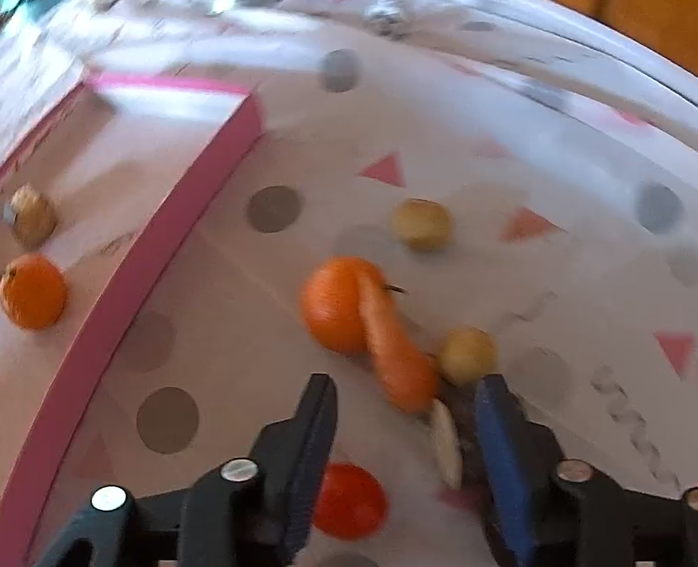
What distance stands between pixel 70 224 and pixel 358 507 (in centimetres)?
23.8

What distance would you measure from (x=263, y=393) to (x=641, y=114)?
0.290m

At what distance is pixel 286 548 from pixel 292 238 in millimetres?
172

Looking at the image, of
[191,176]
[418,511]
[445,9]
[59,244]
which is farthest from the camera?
[445,9]

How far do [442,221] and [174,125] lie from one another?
7.84 inches

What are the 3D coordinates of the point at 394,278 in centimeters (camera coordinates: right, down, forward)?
(2.1, -0.3, 21.0)

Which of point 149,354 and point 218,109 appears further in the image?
point 218,109

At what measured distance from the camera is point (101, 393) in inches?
7.43

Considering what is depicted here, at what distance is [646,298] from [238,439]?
8.14 inches

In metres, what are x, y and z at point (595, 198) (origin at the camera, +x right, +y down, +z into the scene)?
(0.138, -0.048, 0.221)

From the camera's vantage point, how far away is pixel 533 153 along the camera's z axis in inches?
9.34

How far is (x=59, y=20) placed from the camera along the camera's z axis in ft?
1.641

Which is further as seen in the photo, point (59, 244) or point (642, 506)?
point (59, 244)

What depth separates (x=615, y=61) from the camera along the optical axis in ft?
0.860

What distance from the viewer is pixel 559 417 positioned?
17.0 centimetres

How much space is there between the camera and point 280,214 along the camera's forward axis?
0.232m

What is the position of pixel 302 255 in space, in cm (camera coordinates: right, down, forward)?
(-2.3, -1.4, 21.8)

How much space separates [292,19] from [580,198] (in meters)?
0.248

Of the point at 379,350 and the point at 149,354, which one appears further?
the point at 149,354

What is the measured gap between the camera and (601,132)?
220 mm

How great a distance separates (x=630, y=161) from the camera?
0.214 m

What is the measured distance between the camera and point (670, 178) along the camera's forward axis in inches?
8.02

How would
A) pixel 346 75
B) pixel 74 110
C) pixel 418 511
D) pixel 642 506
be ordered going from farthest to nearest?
pixel 74 110
pixel 346 75
pixel 418 511
pixel 642 506
